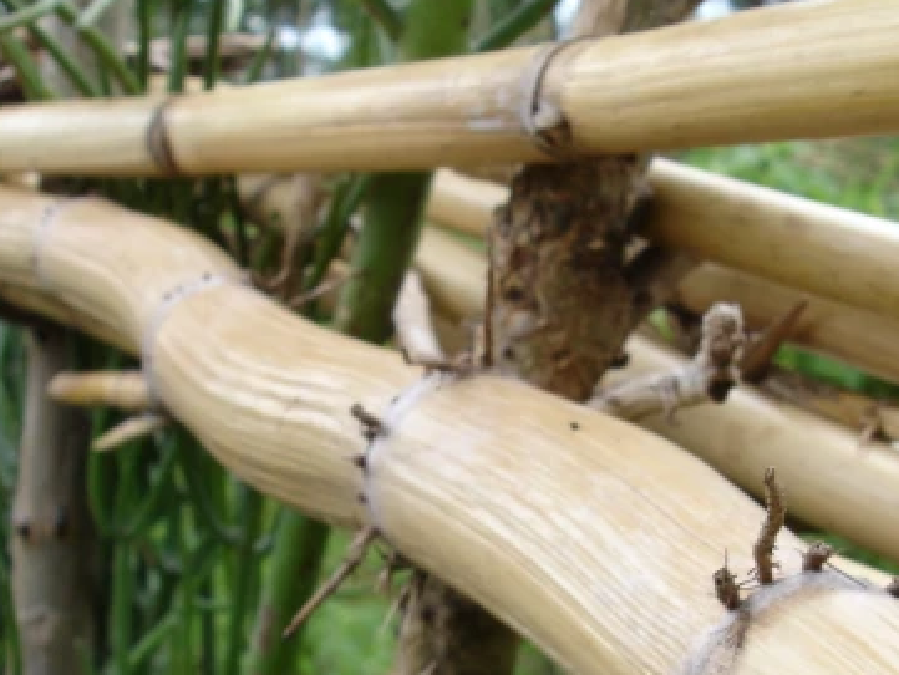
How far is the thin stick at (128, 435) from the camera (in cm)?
83.4
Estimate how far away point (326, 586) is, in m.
0.589
